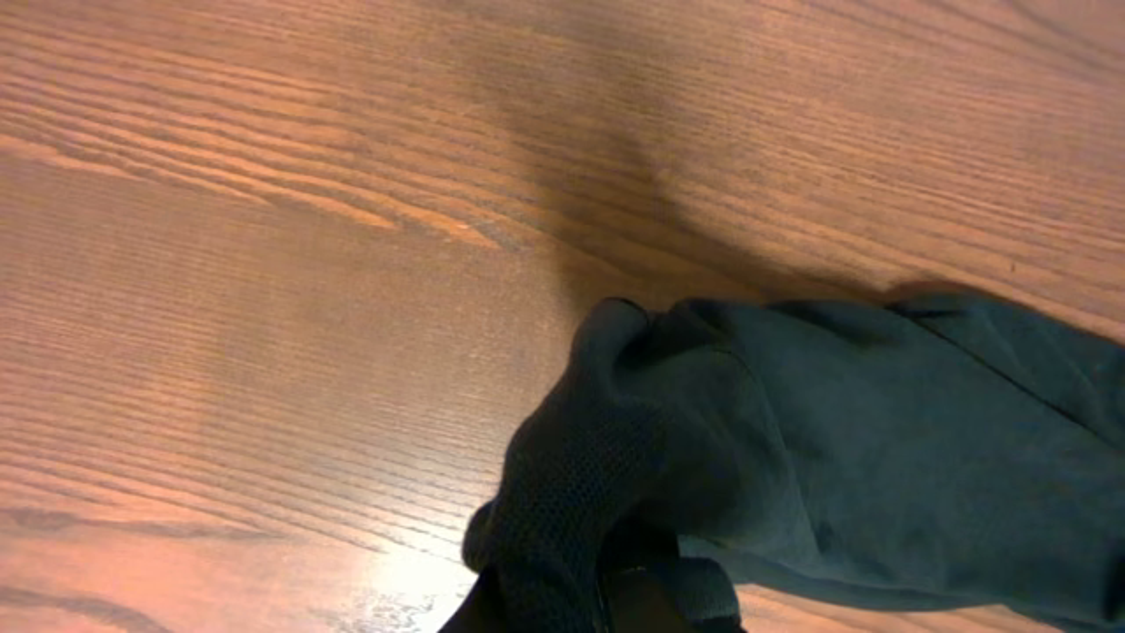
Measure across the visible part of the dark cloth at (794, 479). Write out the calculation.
Real size ≈ 15.9 cm
Edge pixels: (793, 302), (795, 590)
Size in pixels = √((795 - 793)² + (590 - 302)²) = 288 px
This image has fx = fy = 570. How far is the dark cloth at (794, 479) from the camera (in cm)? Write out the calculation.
Depth = focal length × real size / size in pixels = 570 × 15.9 / 288 = 31.5 cm
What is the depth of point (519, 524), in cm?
8.1
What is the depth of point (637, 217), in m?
0.346
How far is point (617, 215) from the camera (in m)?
0.346
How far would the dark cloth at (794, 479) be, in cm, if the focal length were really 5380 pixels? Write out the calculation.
Depth = focal length × real size / size in pixels = 5380 × 15.9 / 288 = 297.0 cm
